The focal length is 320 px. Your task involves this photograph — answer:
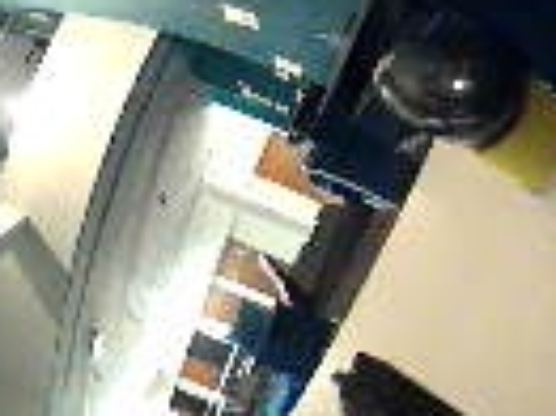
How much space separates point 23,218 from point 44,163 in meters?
0.77

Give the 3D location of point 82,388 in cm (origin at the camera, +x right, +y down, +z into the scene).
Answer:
(-324.8, 277.1, 418.2)

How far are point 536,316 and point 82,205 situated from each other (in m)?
4.24

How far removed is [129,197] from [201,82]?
235.5cm

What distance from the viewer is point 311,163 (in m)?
2.83

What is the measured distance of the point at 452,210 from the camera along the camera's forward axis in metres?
0.49

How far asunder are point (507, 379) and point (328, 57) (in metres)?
2.92

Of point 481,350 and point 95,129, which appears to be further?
point 95,129

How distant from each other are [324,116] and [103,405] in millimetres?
6216

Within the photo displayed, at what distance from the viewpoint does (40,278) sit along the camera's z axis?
137.78 inches

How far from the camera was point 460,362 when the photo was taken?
0.30 m

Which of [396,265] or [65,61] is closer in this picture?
[396,265]

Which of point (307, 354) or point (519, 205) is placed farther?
point (307, 354)

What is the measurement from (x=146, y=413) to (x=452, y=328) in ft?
28.18

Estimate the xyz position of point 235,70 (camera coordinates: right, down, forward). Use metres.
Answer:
(-0.627, -2.075, 4.719)

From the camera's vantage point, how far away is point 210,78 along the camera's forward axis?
4919mm

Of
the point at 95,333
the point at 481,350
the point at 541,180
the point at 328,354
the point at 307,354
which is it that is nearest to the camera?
the point at 541,180

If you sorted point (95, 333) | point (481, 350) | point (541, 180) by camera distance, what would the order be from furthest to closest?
point (95, 333) > point (481, 350) > point (541, 180)

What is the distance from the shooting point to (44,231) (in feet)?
11.79

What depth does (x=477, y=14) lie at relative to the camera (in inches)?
30.46

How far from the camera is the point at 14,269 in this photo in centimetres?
349.1

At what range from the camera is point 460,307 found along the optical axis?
35.1cm

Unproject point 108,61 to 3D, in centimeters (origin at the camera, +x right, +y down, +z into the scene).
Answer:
(-210.9, -192.9, 371.1)
